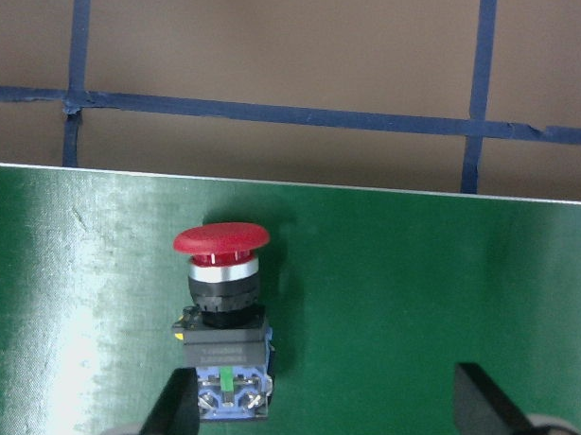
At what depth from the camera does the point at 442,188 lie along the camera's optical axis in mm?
266

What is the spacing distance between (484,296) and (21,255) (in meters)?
0.214

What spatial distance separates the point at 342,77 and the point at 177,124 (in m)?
0.103

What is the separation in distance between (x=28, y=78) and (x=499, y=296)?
0.290 metres

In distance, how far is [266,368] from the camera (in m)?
0.180

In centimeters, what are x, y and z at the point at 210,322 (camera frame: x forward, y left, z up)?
(18.1, 3.3, -4.3)

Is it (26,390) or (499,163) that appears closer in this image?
(26,390)

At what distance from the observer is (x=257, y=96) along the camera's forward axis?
0.870 feet

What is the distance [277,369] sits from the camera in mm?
204

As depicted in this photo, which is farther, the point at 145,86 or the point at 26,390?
the point at 145,86

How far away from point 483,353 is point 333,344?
6.8cm

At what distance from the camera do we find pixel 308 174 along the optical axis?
0.267 meters

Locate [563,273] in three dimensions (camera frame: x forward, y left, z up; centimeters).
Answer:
(19.8, -12.4, -2.5)

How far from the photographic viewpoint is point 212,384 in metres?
0.179

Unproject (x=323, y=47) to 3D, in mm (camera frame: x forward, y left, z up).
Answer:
(263, -19, 101)

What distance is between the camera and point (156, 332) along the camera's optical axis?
0.671 ft

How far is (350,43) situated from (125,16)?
136mm

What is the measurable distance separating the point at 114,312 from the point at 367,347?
4.67 inches

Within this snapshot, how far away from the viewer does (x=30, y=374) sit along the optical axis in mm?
206

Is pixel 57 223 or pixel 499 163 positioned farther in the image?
pixel 499 163

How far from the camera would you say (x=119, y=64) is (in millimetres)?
266
